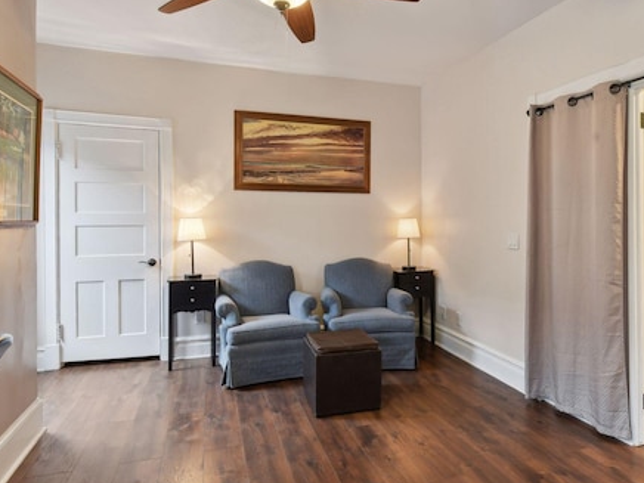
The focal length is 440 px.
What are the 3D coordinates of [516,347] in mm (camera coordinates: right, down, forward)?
(1480, 805, 3207)

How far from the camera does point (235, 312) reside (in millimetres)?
3497

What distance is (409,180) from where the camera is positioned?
4.61m

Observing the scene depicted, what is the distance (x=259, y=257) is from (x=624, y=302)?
3.04 metres

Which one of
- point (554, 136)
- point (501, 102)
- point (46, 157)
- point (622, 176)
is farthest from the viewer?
point (46, 157)

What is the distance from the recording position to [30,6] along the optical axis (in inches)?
104

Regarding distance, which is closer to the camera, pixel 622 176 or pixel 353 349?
pixel 622 176

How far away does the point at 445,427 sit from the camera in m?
2.62

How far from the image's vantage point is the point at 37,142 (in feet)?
8.62

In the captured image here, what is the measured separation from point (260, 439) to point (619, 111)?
107 inches

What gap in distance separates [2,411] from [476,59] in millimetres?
3932

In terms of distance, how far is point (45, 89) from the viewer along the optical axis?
12.7ft

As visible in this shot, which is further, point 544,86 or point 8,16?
point 544,86

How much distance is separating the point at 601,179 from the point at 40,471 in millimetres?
3320

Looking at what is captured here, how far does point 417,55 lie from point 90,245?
3281mm

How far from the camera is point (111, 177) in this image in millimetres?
4002

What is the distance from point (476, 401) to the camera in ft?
9.80

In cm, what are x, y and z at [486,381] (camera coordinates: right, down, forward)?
(129, 109, 333)

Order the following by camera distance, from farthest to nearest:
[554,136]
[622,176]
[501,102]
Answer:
[501,102] → [554,136] → [622,176]

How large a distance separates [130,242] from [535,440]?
3505 millimetres

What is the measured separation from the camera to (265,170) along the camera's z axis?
4.28 meters

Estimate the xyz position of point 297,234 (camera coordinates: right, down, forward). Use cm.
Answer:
(-22, -8, 437)

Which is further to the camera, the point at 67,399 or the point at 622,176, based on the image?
the point at 67,399
